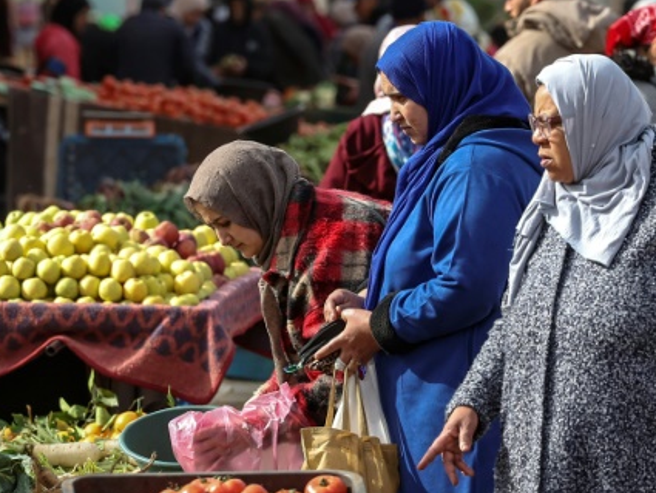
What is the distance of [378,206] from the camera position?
1166cm

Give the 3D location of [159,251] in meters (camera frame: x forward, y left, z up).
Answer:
(17.27, 0.72, -0.02)

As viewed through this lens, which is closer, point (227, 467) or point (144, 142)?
point (227, 467)

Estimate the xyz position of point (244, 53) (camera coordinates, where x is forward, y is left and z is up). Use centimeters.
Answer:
(4081, 84, 194)

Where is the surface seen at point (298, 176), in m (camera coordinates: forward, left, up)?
(11.33, 0.08, 0.19)

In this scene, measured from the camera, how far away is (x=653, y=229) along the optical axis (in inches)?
368

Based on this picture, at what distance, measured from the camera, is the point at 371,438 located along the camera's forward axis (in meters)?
10.5

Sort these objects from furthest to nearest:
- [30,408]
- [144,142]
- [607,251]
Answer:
[144,142] → [30,408] → [607,251]

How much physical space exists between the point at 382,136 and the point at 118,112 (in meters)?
7.93

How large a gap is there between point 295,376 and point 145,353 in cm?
476

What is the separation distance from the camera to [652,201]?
940 cm

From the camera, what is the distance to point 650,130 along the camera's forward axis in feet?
31.5

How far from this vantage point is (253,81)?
39.6 meters

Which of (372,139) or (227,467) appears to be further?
(372,139)

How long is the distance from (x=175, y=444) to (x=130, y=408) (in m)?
4.62

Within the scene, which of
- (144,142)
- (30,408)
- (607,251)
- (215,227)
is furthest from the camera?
(144,142)

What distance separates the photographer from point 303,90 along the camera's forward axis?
1659 inches

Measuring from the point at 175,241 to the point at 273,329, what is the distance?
254 inches

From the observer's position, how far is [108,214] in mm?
18890

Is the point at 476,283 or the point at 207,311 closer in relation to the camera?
the point at 476,283

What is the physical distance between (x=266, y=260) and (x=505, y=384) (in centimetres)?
182

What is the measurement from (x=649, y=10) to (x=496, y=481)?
220 inches

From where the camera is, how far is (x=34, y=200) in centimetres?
2225
